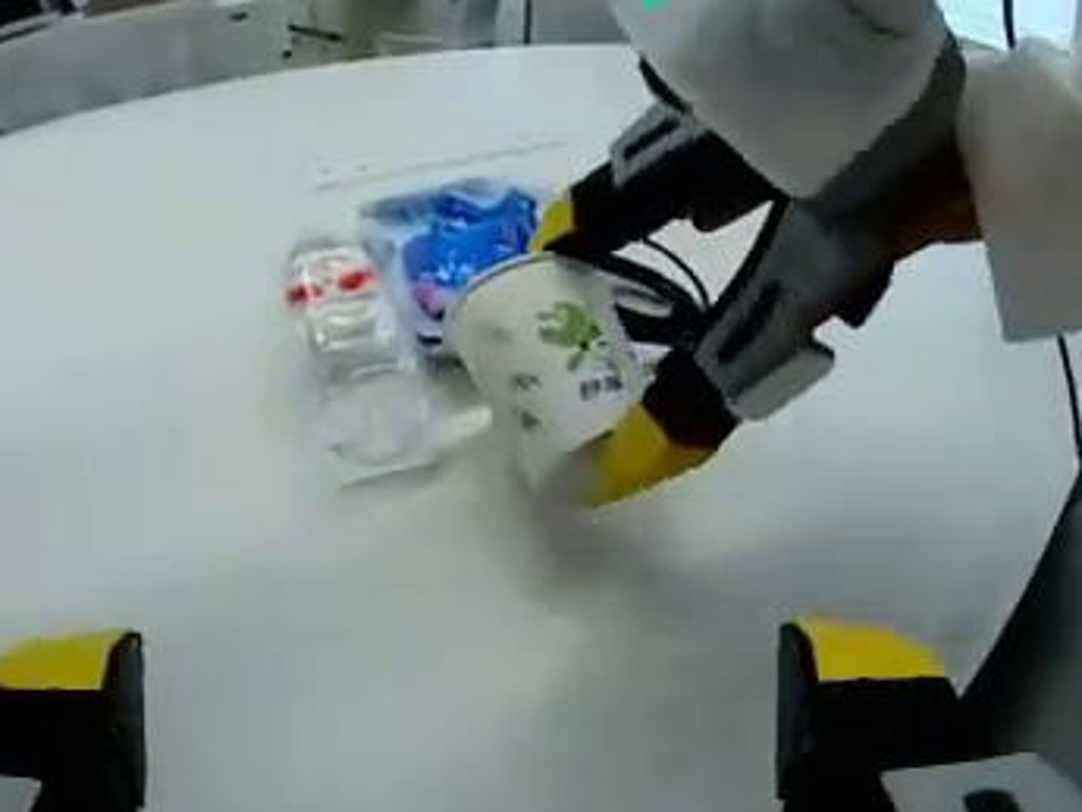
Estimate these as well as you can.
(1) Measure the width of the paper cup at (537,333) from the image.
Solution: 54 mm
